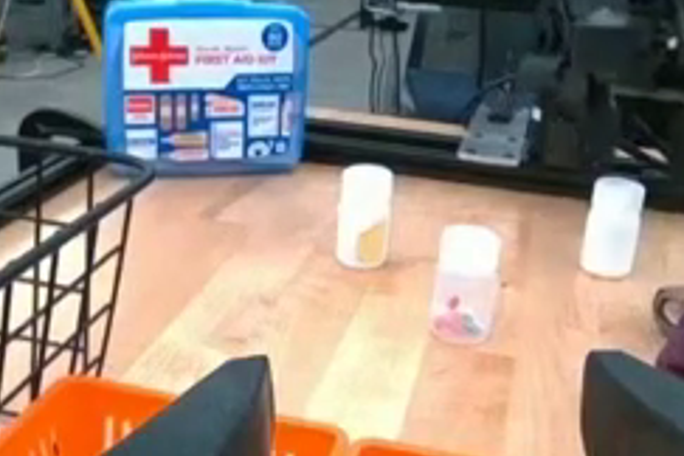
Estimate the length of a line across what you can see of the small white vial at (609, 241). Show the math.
True size ≈ 6.7 cm
Opposite edges: (604, 277), (621, 177)
Size in the image = √((621 − 604)² + (277 − 177)²) = 101 px
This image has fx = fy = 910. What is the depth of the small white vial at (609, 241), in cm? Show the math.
Distance = focal length × true size / size in the image = 910 × 6.7 / 101 = 60.4 cm
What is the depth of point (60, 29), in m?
4.765
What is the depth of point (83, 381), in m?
0.337
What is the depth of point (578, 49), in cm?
58.3
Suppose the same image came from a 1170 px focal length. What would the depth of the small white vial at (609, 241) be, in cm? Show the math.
Distance = focal length × true size / size in the image = 1170 × 6.7 / 101 = 77.6 cm
